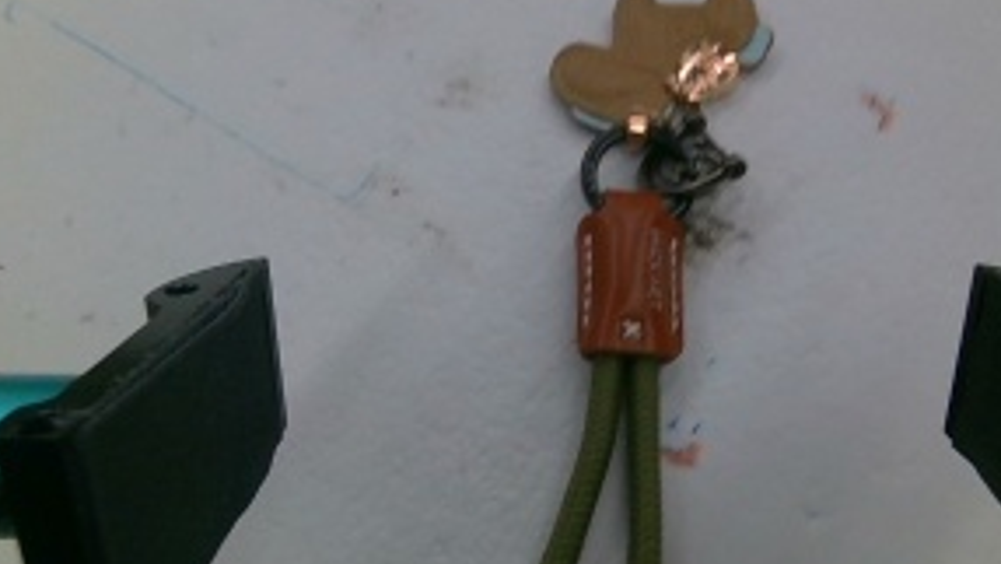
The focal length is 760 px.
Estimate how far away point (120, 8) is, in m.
0.237
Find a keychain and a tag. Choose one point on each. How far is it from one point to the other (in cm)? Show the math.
Keychain: at (635, 85), depth ≈ 19.4 cm
Tag: at (628, 236), depth ≈ 16.8 cm
Gap across the image ≈ 3.9 cm
Depth gap = 19.4 − 16.8 = 2.6 cm
Total distance = √(gap across the image² + depth gap²) = √(3.9² + 2.6²) = 4.7 cm
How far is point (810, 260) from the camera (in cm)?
17.6
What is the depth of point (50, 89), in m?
0.228
